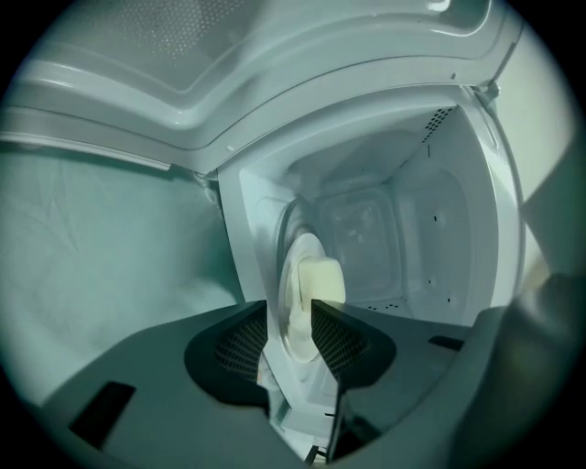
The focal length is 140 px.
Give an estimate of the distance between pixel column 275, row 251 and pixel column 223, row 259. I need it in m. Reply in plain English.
Pixel column 223, row 259 lies at a distance from pixel column 275, row 251 of about 0.055 m.
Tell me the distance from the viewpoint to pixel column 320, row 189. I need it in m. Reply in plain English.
In this image, the depth of pixel column 320, row 189 is roughly 0.291 m.
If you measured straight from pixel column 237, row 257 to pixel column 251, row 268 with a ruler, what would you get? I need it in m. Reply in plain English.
Measured in 3D, the distance from pixel column 237, row 257 to pixel column 251, row 268 is 0.017 m.
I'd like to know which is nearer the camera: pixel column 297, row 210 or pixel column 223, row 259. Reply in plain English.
The nearer to the camera, of pixel column 297, row 210 and pixel column 223, row 259, is pixel column 223, row 259.
